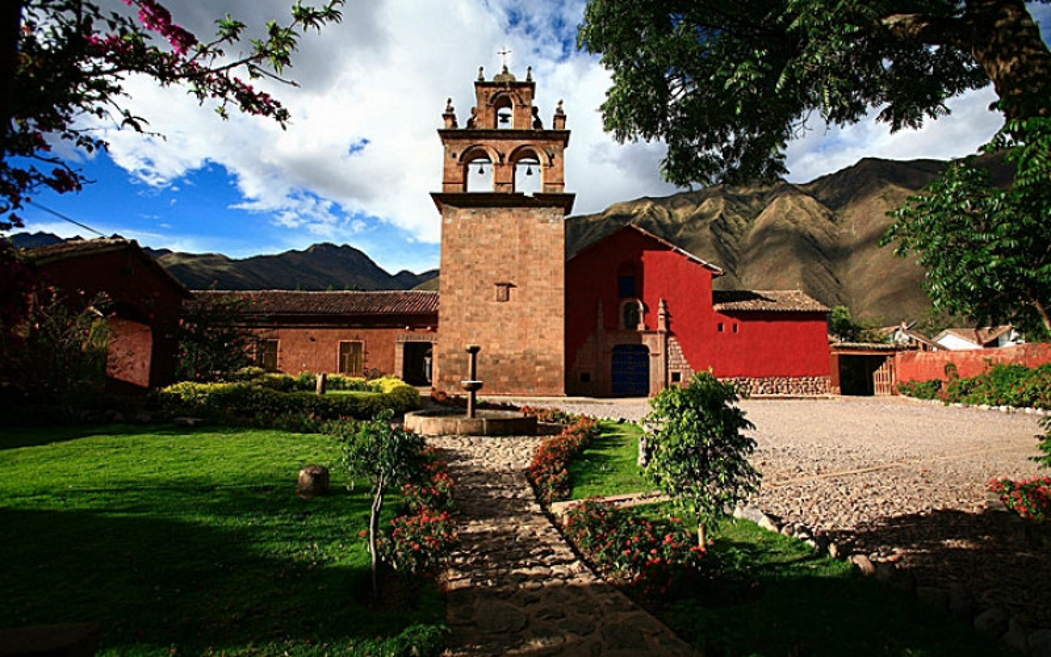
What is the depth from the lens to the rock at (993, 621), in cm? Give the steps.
Edge pixels: (973, 621), (1009, 621)
True span parallel to the image plane ≈ 24.9 cm
Span in the image = 1009 − 973 = 36 px
Focal length ≈ 500 px
Distance from the camera = focal length × true span / span in the image = 500 × 24.9 / 36 = 345.8 cm
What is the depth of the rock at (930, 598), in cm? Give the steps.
Edge pixels: (916, 593), (948, 601)
True span parallel to the image plane ≈ 25.2 cm
Span in the image = √((948 − 916)² + (601 − 593)²) = 33 px
Distance from the camera = focal length × true span / span in the image = 500 × 25.2 / 33 = 381.8 cm
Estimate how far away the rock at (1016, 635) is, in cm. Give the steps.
Edge pixels: (1002, 636), (1028, 649)
True span parallel to the image plane ≈ 18.9 cm
Span in the image = √((1028 − 1002)² + (649 − 636)²) = 29 px
Distance from the camera = focal length × true span / span in the image = 500 × 18.9 / 29 = 325.9 cm
